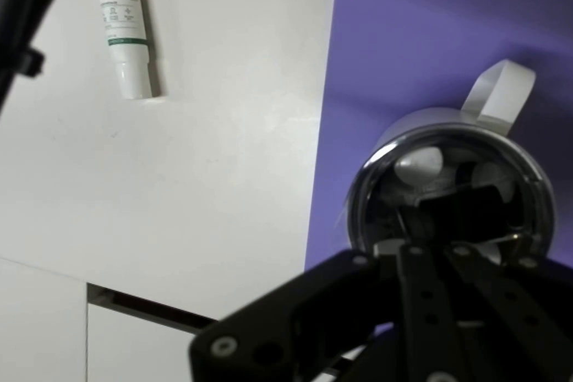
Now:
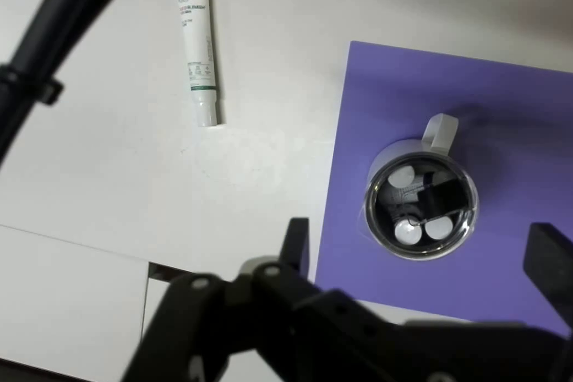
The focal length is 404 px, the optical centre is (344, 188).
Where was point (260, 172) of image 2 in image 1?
[218, 163]
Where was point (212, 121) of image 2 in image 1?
[145, 92]
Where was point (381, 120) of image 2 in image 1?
[389, 83]
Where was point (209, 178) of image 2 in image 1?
[151, 173]
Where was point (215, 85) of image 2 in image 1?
[146, 38]
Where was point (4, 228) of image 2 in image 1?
out of view
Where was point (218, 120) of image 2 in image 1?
[155, 91]
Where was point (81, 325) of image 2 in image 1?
[16, 357]
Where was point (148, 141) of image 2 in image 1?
[69, 122]
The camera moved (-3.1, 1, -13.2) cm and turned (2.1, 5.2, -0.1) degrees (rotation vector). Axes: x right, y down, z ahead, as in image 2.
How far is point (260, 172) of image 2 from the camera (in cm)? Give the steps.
Match in image 1: (218, 163)
Lens distortion: small
Without the rotation = (218, 163) rotated by (-2.1, -5.2, 0.1) degrees = (177, 177)
Parallax in x = 177 - 260 = -83 px
Pixels from centre = 177 - 344 = -167 px
Depth = (focal length × move right - pixels from centre × move ahead) / parallax = (404 × (-3.1) - (-167) × (-13.2)) / (-83) = (-1252.4 - 2204.4) / (-83) = -3456.8 / (-83) = 41.6 cm
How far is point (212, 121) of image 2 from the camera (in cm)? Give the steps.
Match in image 1: (145, 92)
Lens distortion: small
Without the rotation = (145, 92) rotated by (-2.1, -5.2, 0.1) degrees = (99, 103)
Parallax in x = 99 - 212 = -113 px
Pixels from centre = 99 - 344 = -245 px
Depth = (focal length × move right - pixels from centre × move ahead) / parallax = (404 × (-3.1) - (-245) × (-13.2)) / (-113) = (-1252.4 - 3234) / (-113) = -4486.4 / (-113) = 39.7 cm
